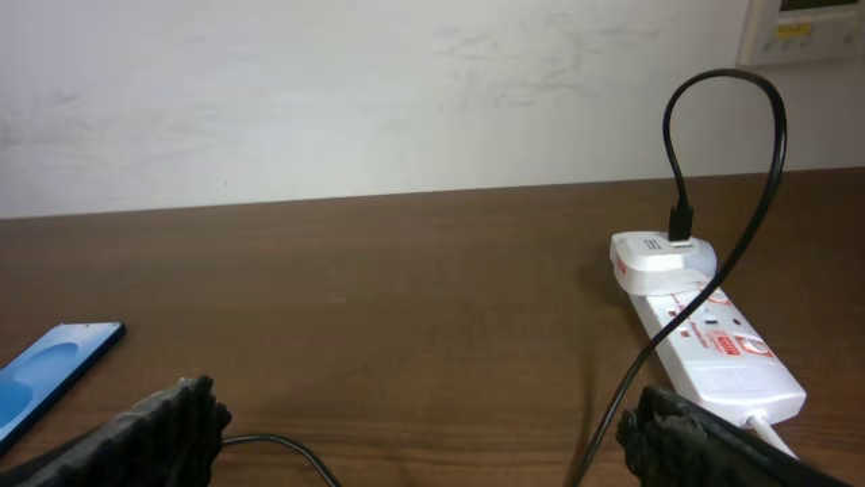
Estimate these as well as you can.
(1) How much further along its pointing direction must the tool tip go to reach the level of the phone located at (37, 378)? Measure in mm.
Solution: 200
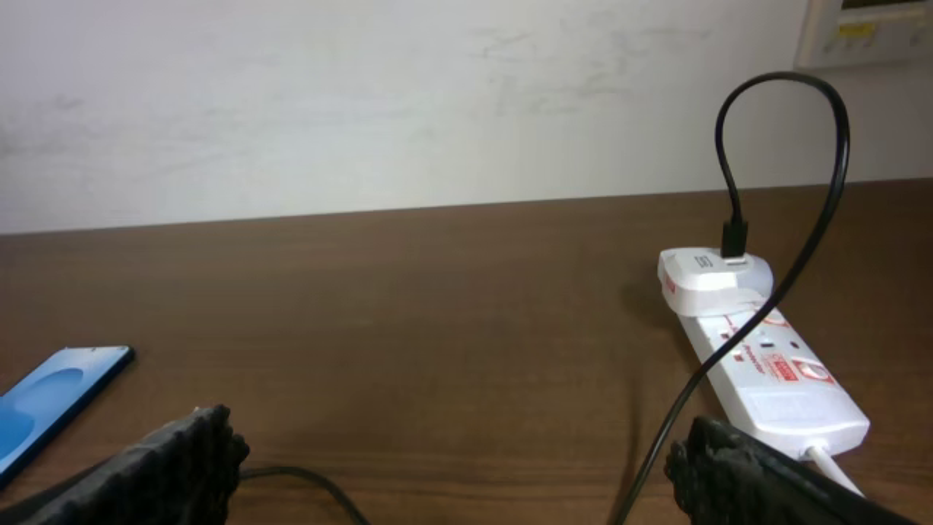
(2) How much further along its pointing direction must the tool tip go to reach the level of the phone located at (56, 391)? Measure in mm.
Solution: 214
